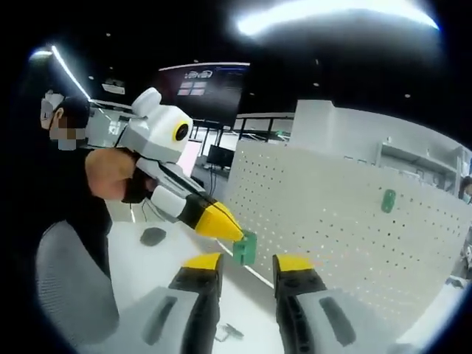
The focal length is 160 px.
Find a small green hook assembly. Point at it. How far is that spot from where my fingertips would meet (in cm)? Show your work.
Where the fingertips would meet: at (257, 244), depth ≈ 12.8 cm
Small green hook assembly: at (245, 247), depth ≈ 15.1 cm
Forward = object depth − fingertip depth = 15.1 − 12.8 = 2.3 cm
Right of the fingertips ≈ -1.1 cm
Down from the fingertips ≈ 1.4 cm
Distance = √(forward² + right² + down²) = √(2.3² + (-1.1)² + 1.4²) = 2.9 cm
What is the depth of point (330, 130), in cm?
235.4
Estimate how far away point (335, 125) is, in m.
2.399
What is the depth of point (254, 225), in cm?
41.9
